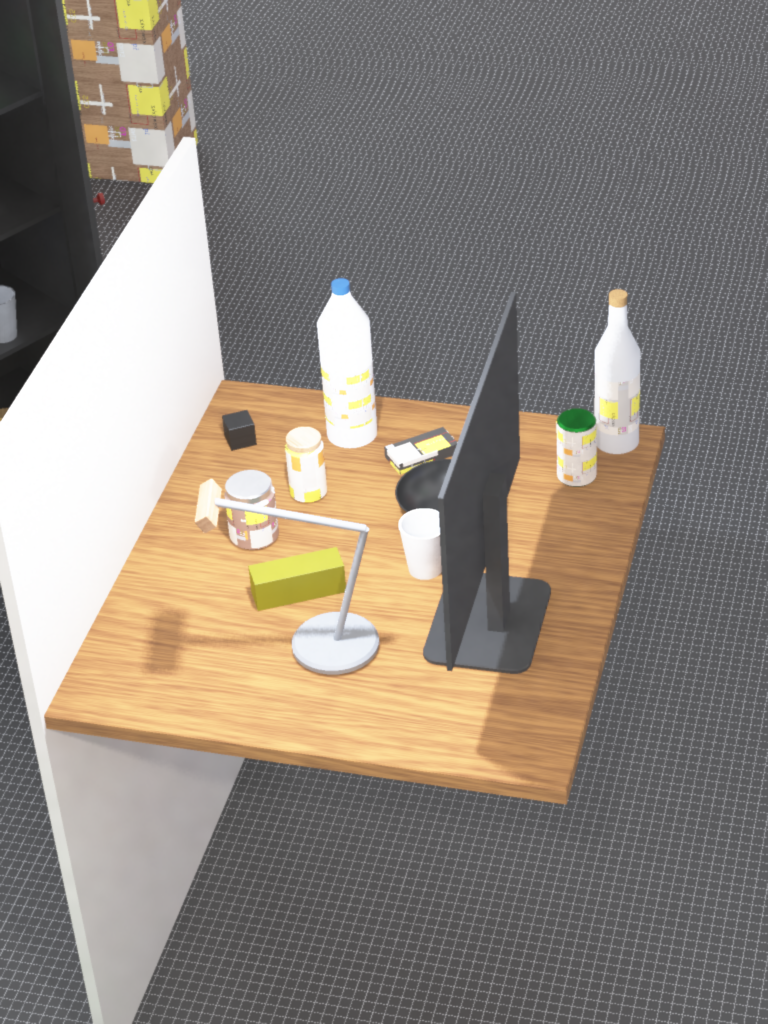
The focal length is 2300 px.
What depth does the camera see the point at (271,563) at (m)?
Approximately 3.67 m
I'd like to know the distance between the point at (271,563) and the jar at (248,524). Report lengths in m.
Approximately 0.11 m
I need to know if the monitor at (484,531) is closer than 5 m to the camera. (yes/no)
Yes
Tell me if the bottle at (347,369) is beyond 2 m from the camera. (yes/no)
Yes
Tell me the distance from the camera to the cup at (421,543). Report lengths in m.
Approximately 3.65 m
How much distance separates the camera from the jar at (248,524) (m)?
Approximately 3.75 m
